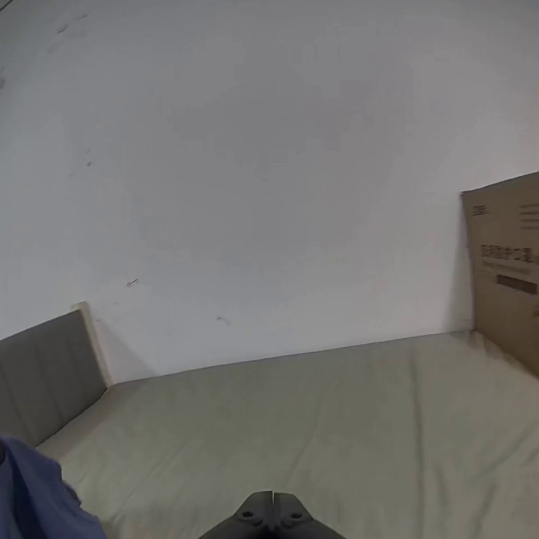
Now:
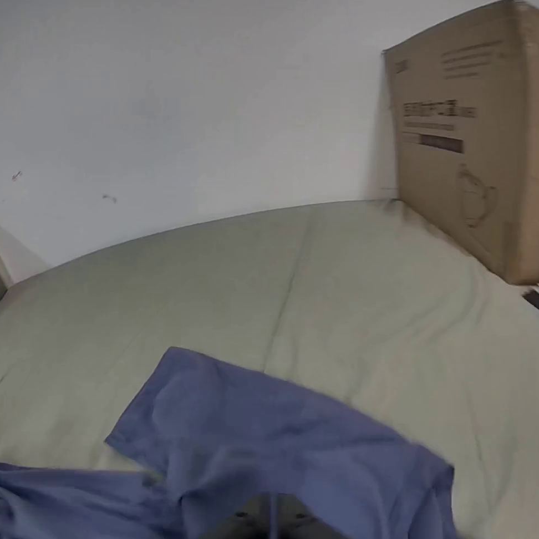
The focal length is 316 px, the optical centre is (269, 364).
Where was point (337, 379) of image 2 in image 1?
[476, 494]
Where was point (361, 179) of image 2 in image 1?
[444, 313]
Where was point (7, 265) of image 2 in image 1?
[109, 365]
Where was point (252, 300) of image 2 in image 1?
[390, 433]
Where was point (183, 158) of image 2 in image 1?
[294, 292]
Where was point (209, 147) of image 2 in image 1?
[317, 284]
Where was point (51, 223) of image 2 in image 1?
[162, 334]
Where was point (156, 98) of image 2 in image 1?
[271, 234]
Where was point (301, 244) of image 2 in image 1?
[411, 381]
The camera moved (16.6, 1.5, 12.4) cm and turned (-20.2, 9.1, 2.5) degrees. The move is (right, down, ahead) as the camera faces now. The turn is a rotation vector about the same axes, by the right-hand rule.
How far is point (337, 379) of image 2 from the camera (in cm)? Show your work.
Same point in image 1: (476, 494)
Lens distortion: too large to triangulate
Depth by eye ≈ 33.1 cm
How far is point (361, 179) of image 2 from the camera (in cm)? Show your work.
Same point in image 1: (444, 313)
Lens distortion: too large to triangulate
Depth by eye ≈ 86.7 cm
